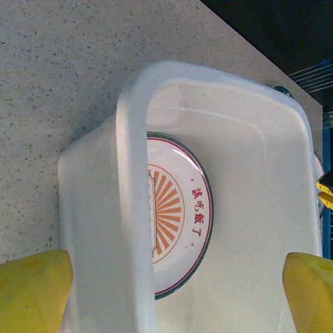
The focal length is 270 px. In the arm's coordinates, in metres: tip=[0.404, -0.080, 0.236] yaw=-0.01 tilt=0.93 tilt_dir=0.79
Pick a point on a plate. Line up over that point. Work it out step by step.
Plate: pixel (184, 209)
Going straight down, the gripper lands at: (17, 225)
Error right in the image ≈ 0.180 m
Error up in the image ≈ 0.016 m
Image right, in the arm's axes = (cos(yaw), sin(yaw)) = (cos(-0.01), sin(-0.01)) = (1.000, -0.010)
Image up, in the arm's axes = (-sin(yaw), cos(yaw)) = (0.010, 1.000)
Move = error right · image right + error up · image up = 0.180 · (1.000, -0.010) + 0.016 · (0.010, 1.000) = (0.180, 0.014) m
Goal = tip + move = (0.404, -0.080) + (0.180, 0.014) = (0.584, -0.066) m
Length of the move = √(0.180² + 0.014²) = 0.181 m
Lined up already (within 0.02 m)? 0.181 ≥ 0.02, so no
